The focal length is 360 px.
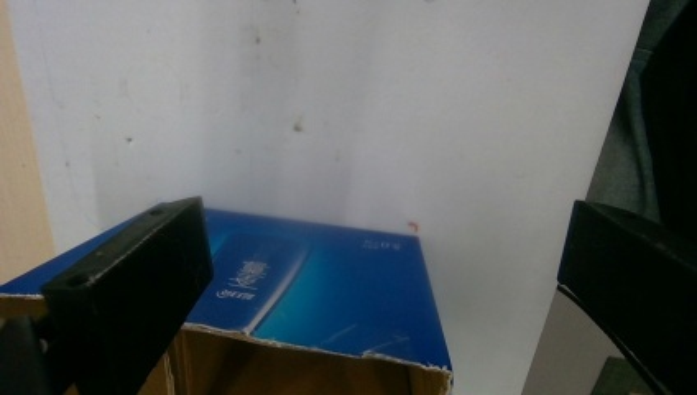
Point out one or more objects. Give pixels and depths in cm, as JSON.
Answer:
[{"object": "box", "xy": [329, 288], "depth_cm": 23.0}, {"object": "white sheet", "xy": [411, 124], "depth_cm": 29.9}]

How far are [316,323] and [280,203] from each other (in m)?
0.15

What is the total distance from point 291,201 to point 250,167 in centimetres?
4.8

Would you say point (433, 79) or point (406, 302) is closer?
point (406, 302)

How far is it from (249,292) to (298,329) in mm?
45

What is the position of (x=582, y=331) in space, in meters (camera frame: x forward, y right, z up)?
(0.446, 0.294, -0.168)

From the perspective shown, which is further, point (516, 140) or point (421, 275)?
point (516, 140)

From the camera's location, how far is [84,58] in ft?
0.98

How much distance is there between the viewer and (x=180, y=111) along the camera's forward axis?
0.31 m

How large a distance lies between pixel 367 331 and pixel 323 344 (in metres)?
0.03

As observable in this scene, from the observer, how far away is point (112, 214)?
13.58 inches

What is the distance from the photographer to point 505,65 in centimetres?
28.0

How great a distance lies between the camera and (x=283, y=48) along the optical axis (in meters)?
0.29

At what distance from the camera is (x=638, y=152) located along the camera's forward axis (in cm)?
37.8

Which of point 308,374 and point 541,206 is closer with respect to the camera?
point 308,374

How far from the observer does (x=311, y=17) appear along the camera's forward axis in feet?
0.91

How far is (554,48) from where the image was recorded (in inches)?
10.80

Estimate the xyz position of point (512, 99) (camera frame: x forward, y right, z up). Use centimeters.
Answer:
(28.8, 13.2, 8.0)
